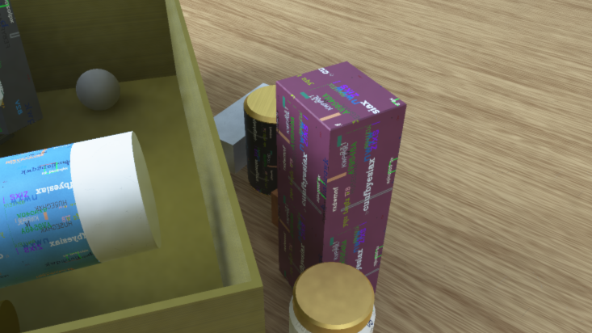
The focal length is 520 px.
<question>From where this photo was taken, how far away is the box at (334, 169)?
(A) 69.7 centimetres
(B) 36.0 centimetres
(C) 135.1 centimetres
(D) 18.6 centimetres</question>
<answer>(B) 36.0 centimetres</answer>
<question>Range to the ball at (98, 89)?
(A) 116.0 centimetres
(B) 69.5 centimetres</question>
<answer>(B) 69.5 centimetres</answer>
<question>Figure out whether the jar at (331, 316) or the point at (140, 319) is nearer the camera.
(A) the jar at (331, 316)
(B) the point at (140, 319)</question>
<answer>(B) the point at (140, 319)</answer>
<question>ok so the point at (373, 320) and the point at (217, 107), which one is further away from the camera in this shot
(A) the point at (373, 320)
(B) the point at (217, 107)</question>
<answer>(B) the point at (217, 107)</answer>
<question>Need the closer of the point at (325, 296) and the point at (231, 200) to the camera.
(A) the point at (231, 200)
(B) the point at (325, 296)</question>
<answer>(A) the point at (231, 200)</answer>
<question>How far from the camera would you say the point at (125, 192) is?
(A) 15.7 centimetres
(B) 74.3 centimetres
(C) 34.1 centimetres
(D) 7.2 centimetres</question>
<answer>(C) 34.1 centimetres</answer>
